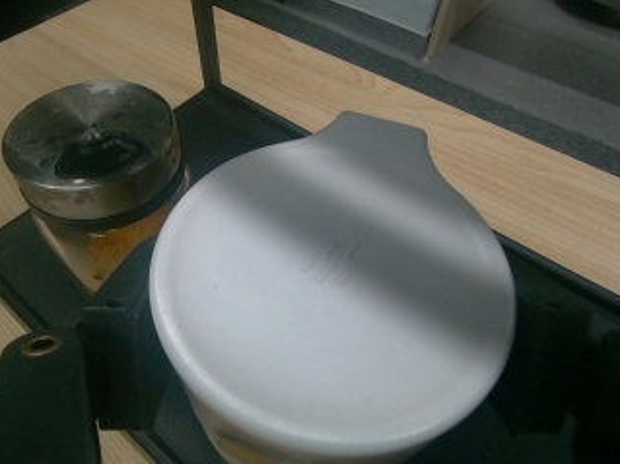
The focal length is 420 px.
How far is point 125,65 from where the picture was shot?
0.404 m

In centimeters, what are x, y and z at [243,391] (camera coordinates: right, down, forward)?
(-0.9, 2.3, 6.0)

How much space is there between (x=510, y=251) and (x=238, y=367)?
0.835ft

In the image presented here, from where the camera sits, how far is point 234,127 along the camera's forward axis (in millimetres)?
326

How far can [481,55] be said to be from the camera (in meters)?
1.578

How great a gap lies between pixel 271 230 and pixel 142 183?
3.66 inches

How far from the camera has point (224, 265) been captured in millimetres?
72

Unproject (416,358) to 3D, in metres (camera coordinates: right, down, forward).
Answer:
(0.016, 0.019, 0.064)

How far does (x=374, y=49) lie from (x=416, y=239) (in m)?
1.656

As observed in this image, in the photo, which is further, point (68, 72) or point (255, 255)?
point (68, 72)

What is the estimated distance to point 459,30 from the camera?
5.491 ft

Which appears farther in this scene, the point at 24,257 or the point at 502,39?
the point at 502,39

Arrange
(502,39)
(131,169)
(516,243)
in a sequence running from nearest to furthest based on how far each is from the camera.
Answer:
(131,169), (516,243), (502,39)

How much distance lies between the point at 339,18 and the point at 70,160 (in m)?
1.736

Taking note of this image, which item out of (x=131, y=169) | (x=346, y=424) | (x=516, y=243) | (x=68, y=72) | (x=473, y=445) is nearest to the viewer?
(x=346, y=424)

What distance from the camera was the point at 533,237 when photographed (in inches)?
11.47

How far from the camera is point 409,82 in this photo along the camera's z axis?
1.464m

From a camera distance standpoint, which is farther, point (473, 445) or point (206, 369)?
point (473, 445)

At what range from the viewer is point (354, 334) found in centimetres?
6.6

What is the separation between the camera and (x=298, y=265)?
74 mm

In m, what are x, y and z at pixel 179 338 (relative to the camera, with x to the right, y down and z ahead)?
(-0.020, 0.016, 0.064)

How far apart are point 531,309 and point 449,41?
178.6cm
